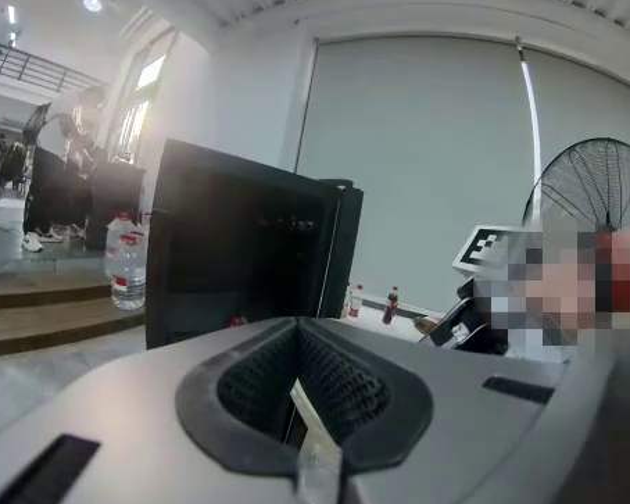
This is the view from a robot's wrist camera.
(1) How much distance separates the camera from the spot at pixel [443, 158], in centimeters? Digits only.
Solution: 132
(2) how far apart the spot at pixel [143, 64] and the spot at pixel [228, 232]
(in centimeters) Digits only.
Solution: 507
(3) Estimate depth: the spot at pixel [229, 96]. (in centimeters) Digits only.
Solution: 168
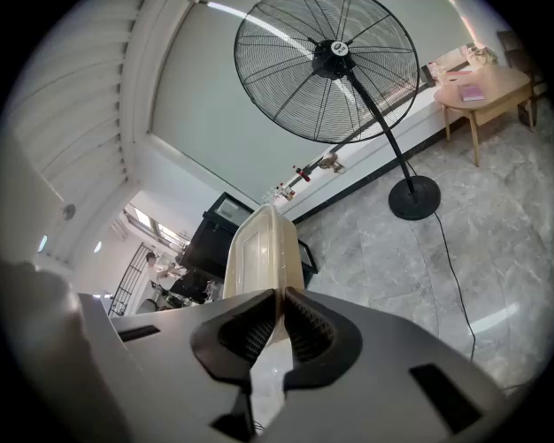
(4) How much distance separates the camera from the spot at pixel [184, 168], in centimeters? Digits only.
Solution: 170
(5) how far apart the spot at pixel [184, 168] and the spot at pixel [222, 229]
(in centimeters) Digits only.
Solution: 144
(6) Estimate depth: the spot at pixel [348, 258]. (in centimeters) Digits only.
Solution: 109
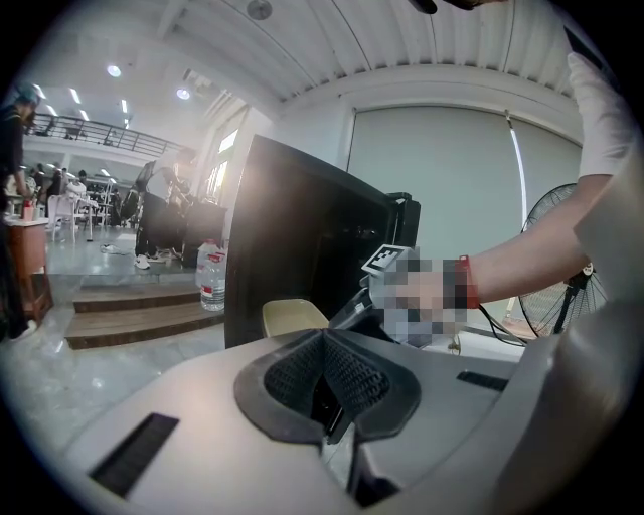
(7) How much distance separates the camera from the spot at pixel [259, 186], in centimeters? Digits only.
Solution: 23
(8) how far apart the spot at pixel [382, 305] and the spot at pixel [196, 247]
(in centimeters) Digits only.
Solution: 253
(9) Estimate depth: the spot at pixel [291, 344]. (in centimeters) Digits only.
Solution: 9
